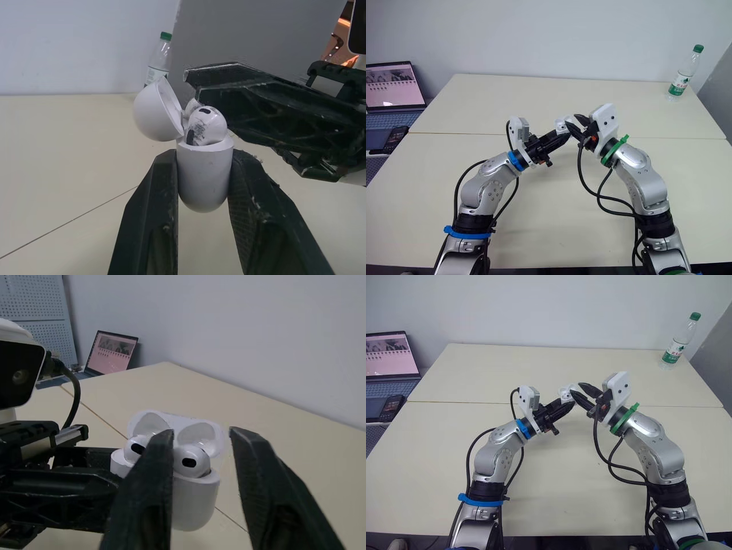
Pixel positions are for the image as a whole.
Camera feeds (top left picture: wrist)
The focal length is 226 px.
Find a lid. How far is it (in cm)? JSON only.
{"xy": [155, 111], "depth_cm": 7.3}
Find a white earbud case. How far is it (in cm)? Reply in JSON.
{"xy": [204, 172], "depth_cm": 7.4}
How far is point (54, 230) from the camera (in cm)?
21.9
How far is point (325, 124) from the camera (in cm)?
8.2
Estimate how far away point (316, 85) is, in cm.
10.5
